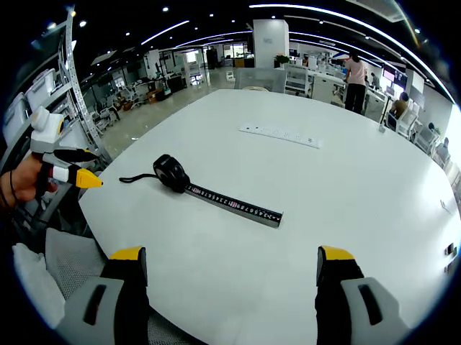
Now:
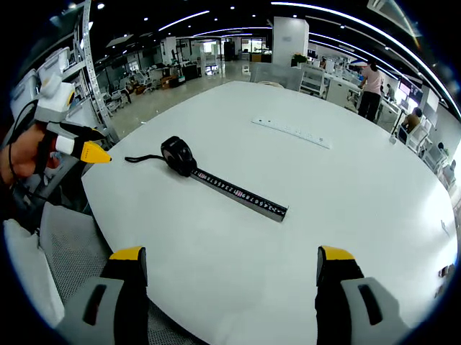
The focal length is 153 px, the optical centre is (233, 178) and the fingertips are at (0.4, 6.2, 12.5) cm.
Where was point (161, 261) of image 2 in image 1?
[162, 269]
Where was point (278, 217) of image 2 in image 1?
[274, 223]
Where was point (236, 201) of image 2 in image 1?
[231, 212]
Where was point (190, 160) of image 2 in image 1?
[183, 177]
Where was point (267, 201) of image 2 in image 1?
[262, 209]
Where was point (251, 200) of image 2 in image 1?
[245, 209]
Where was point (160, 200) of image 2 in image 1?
[158, 217]
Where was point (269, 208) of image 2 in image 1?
[264, 216]
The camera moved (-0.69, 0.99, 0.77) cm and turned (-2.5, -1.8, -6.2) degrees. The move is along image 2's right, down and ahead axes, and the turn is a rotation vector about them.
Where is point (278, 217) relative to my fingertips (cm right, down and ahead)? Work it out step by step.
Match in image 1: (274, 223)
Lens distortion: small
Corrected for the turn = (274, 223) rotated by (2.5, 1.8, 6.2) degrees = (274, 221)
Disparity in x = 274 − 278 = -4 px, too small to triangulate
Depth ≈ 27.1 cm
Right of the camera ≈ 8.6 cm
Down from the camera ≈ 7.4 cm
Offset = (right, down, depth) − fingertips = (8.6, 7.4, 27.1) − (0.4, 6.2, 12.5) = (8.2, 1.2, 14.6) cm
Between the fingers? no
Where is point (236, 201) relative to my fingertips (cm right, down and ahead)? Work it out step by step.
Match in image 1: (231, 212)
Lens distortion: small
Corrected for the turn = (231, 212) rotated by (2.5, 1.8, 6.2) degrees = (233, 205)
Disparity in y = 205 − 201 = 4 px, too small to triangulate
Depth ≈ 31.1 cm
Right of the camera ≈ 0.7 cm
Down from the camera ≈ 4.8 cm
Offset = (right, down, depth) − fingertips = (0.7, 4.8, 31.1) − (0.4, 6.2, 12.5) = (0.3, -1.4, 18.6) cm
Between the fingers? no
